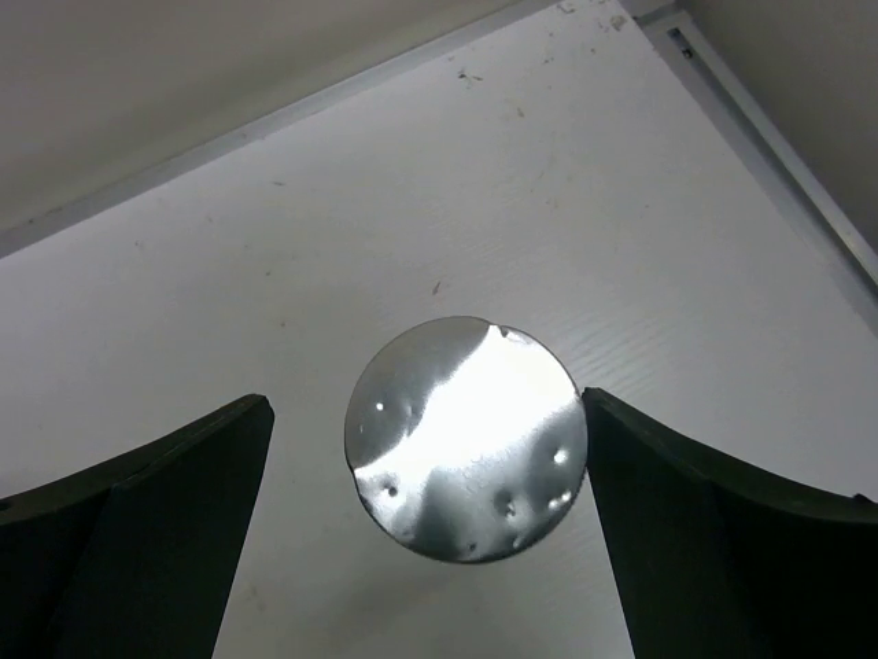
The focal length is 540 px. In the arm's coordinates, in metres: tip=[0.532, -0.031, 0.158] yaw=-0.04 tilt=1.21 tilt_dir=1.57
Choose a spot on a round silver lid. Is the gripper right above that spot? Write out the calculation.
Round silver lid: at (468, 441)
Where the gripper would land: (423, 404)
Offset right in the picture: about 0.014 m
Offset up in the picture: about -0.013 m
Picture right, in the arm's axes = (cos(yaw), sin(yaw)) = (cos(-0.04), sin(-0.04)) = (0.999, -0.040)
Picture up, in the arm's axes = (-sin(yaw), cos(yaw)) = (0.040, 0.999)
Move = offset right * picture right + offset up * picture up = 0.014 * (0.999, -0.040) + (-0.013) * (0.040, 0.999) = (0.013, -0.014) m
New position = tip + move = (0.532, -0.031) + (0.013, -0.014) = (0.545, -0.045) m
Length of the move = sqrt(0.013^2 + (-0.014)^2) = 0.019 m
Lined up (within 0.02 m)? 0.019 < 0.02, so yes
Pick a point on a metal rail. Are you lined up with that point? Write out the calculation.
Metal rail: at (768, 124)
Where the gripper would land: (423, 404)
Offset right in the picture: about 0.193 m
Offset up in the picture: about 0.194 m
Picture right, in the arm's axes = (cos(yaw), sin(yaw)) = (cos(-0.04), sin(-0.04)) = (0.999, -0.040)
Picture up, in the arm's axes = (-sin(yaw), cos(yaw)) = (0.040, 0.999)
Move = offset right * picture right + offset up * picture up = 0.193 * (0.999, -0.040) + 0.194 * (0.040, 0.999) = (0.201, 0.186) m
New position = tip + move = (0.532, -0.031) + (0.201, 0.186) = (0.733, 0.155) m
Length of the move = sqrt(0.201^2 + 0.186^2) = 0.274 m
Lined up (within 0.02 m)? 0.274 >= 0.02, so no
